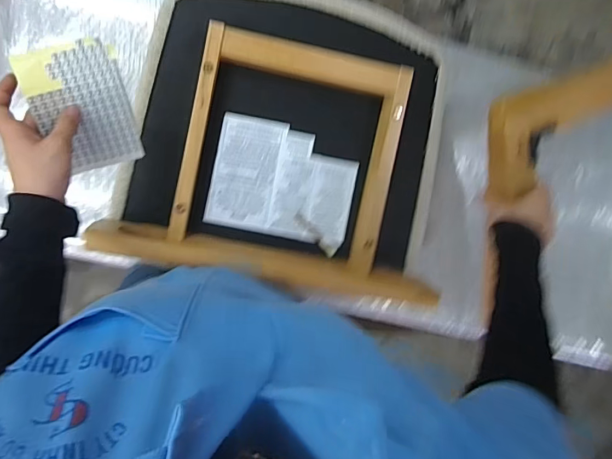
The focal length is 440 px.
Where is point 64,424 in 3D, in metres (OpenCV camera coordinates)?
(-0.113, 0.090, 0.207)

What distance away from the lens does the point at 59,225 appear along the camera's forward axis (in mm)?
413

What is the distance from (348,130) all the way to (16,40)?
0.54 meters

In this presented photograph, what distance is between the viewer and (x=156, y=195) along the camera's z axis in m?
0.64

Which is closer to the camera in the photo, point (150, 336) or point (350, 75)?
point (150, 336)

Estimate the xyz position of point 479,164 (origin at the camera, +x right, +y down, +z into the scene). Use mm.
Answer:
(311, -120, 808)

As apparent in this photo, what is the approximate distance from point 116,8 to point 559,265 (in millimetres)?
964

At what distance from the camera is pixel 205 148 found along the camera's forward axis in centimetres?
61.6

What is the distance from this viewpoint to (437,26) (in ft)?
5.10

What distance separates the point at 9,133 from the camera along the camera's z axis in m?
0.39

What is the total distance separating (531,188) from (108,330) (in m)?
0.61

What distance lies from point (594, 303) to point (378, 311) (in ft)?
1.46

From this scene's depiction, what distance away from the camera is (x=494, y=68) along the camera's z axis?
0.76 m

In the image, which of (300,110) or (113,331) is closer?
(113,331)

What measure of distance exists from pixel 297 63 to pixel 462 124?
0.37m

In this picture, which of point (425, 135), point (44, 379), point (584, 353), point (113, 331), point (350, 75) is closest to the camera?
point (44, 379)

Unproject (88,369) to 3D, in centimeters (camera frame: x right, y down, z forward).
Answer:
(-11.6, 7.4, 23.4)

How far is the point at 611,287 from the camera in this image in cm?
91.2

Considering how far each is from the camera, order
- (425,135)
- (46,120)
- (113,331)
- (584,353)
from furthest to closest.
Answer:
1. (584,353)
2. (425,135)
3. (46,120)
4. (113,331)

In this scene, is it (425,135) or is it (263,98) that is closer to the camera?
(263,98)

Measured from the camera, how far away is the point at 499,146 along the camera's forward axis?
64.8 cm

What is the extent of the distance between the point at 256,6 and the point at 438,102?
1.034 ft

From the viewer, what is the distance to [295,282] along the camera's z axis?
2.055 ft
